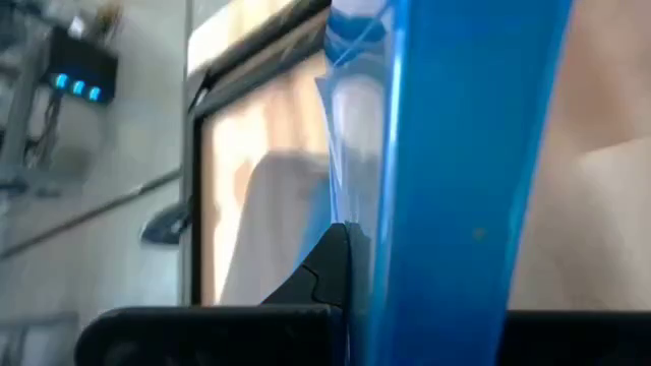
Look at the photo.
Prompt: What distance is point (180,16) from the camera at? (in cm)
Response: 278.2 centimeters.

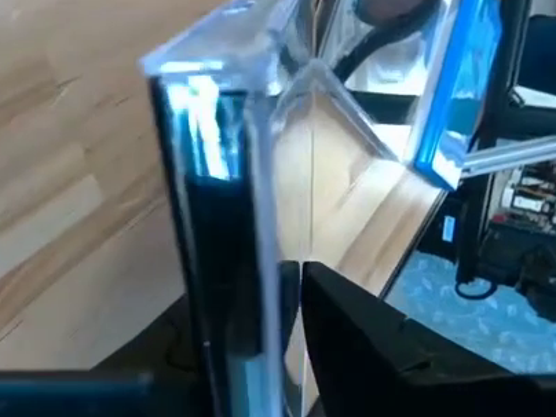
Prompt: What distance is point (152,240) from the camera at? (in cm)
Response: 14.8 centimeters.

